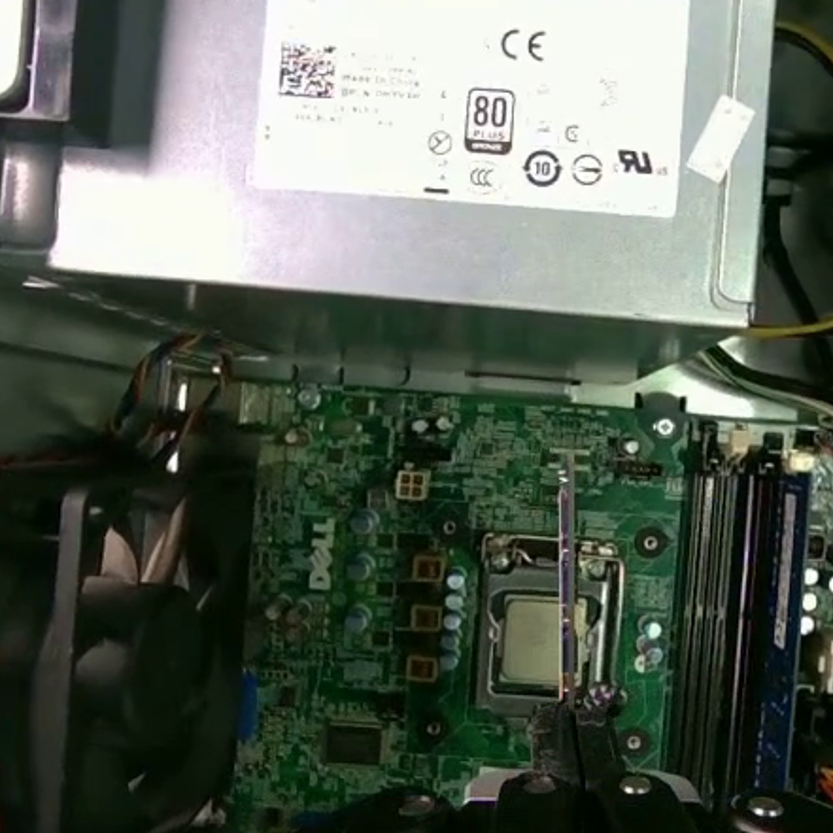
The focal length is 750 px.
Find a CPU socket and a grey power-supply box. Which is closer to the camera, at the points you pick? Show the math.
CPU socket: pixel (539, 639), depth ≈ 27.3 cm
Grey power-supply box: pixel (437, 167), depth ≈ 13.7 cm
Compare the depths: 13.7 < 27.3
Closer: grey power-supply box
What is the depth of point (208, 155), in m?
0.136
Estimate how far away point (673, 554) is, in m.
0.281
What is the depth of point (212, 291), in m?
0.145
